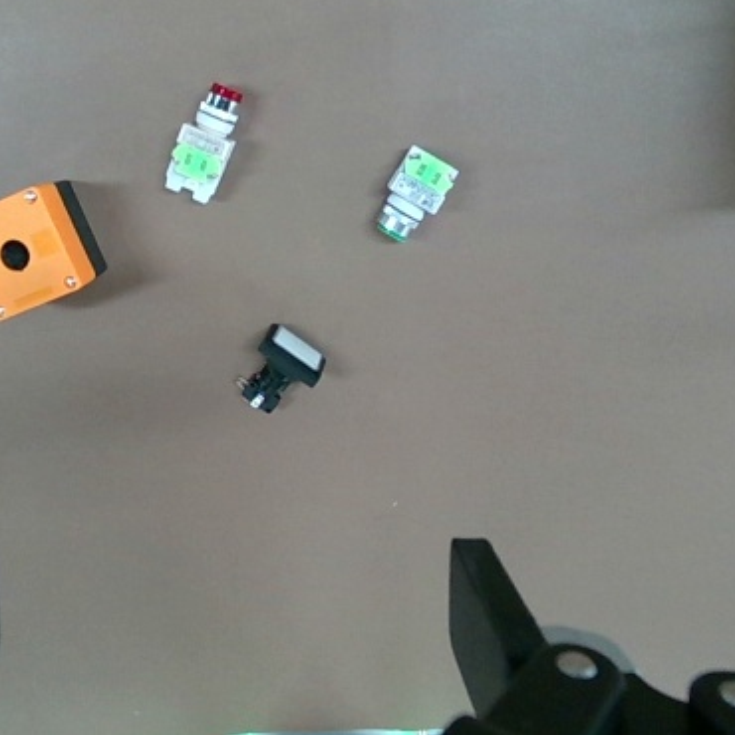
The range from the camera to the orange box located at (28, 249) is 21 inches.
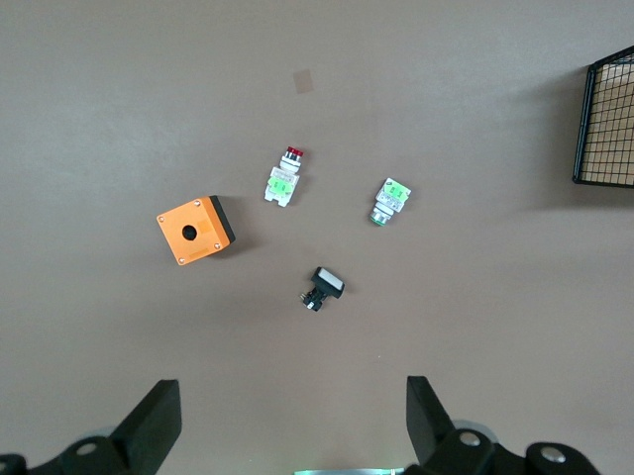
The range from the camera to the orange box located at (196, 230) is 21 inches.
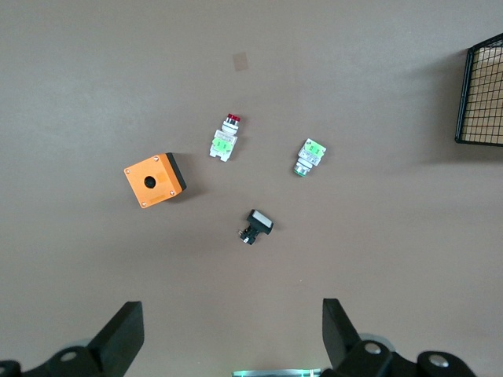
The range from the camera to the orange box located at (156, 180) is 21 inches.
